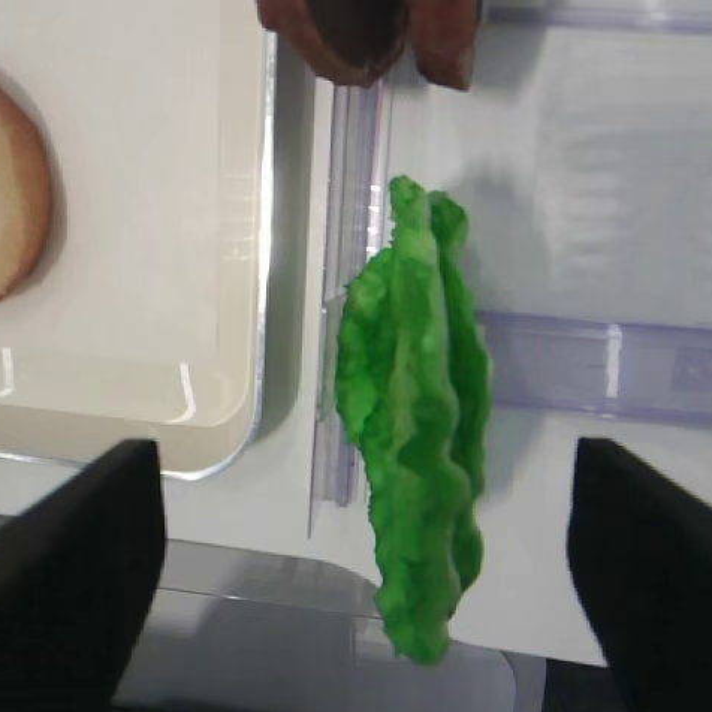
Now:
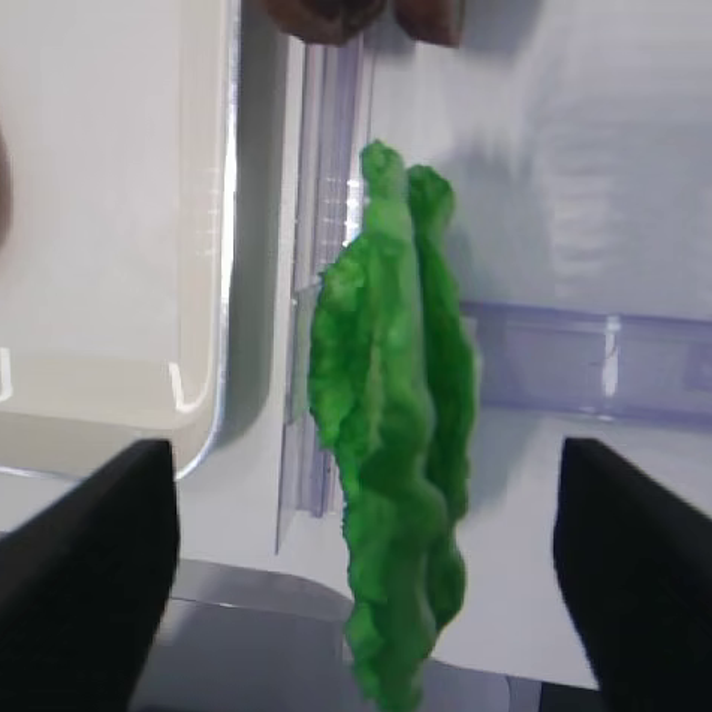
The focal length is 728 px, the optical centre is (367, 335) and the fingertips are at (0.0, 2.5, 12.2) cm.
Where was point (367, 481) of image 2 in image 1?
[403, 462]
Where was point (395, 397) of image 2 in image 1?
[428, 391]
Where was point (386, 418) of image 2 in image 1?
[421, 408]
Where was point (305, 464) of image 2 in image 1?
[331, 458]
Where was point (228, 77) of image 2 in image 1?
[264, 109]
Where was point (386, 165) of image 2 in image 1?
[414, 199]
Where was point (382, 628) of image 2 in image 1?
[417, 584]
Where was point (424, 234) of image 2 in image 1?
[444, 255]
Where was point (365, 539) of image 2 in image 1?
[391, 521]
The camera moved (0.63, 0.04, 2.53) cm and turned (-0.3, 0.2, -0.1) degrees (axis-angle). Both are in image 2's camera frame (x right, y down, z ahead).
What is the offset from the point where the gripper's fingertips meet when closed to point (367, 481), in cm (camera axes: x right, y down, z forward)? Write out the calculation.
Match in image 1: (403, 462)
Lens distortion: small
Without the rotation = (403, 462) rotated by (0.3, -0.2, 0.1) degrees = (400, 458)
Disparity in x = 400 − 367 = 33 px
Pixels from centre = 400 − 367 = 33 px
Depth = (focal length × move right − pixels from centre × move ahead) ÷ disparity = (728 × 0.63 − 33 × 2.53) ÷ 33 = (458.64 − 83.49) ÷ 33 = 375.15 ÷ 33 = 11.4 cm
Right of the camera = (x − centre x) × depth ÷ focal length = (367 − 367) × 11.4 ÷ 728 = 0.0 cm
Down from the camera = (y − centre y) × depth ÷ focal length = (481 − 335) × 11.4 ÷ 728 = 2.3 cm
From the fingertips = (right, down, depth) − fingertips = (0.0, 2.3, 11.4) − (0.0, 2.5, 12.2) = (0.0, -0.2, -0.8) cm
If I closed now, would that point be between the fingertips? yes
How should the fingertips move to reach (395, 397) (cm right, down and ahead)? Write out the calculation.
Match in image 1: (428, 391)
Lens distortion: small
Without the rotation = (428, 391) rotated by (0.3, -0.2, 0.1) degrees = (425, 387)
Disparity in x = 425 − 395 = 30 px
Pixels from centre = 425 − 367 = 58 px
Depth = (focal length × move right − pixels from centre × move ahead) ÷ disparity = (728 × 0.63 − 58 × 2.53) ÷ 30 = (458.64 − 146.74) ÷ 30 = 311.9 ÷ 30 = 10.4 cm
Right of the camera = (x − centre x) × depth ÷ focal length = (395 − 367) × 10.4 ÷ 728 = 0.4 cm
Down from the camera = (y − centre y) × depth ÷ focal length = (397 − 335) × 10.4 ÷ 728 = 0.9 cm
From the fingertips = (right, down, depth) − fingertips = (0.4, 0.9, 10.4) − (0.0, 2.5, 12.2) = (0.4, -1.6, -1.8) cm
If I closed now, would that point be between the fingertips? no
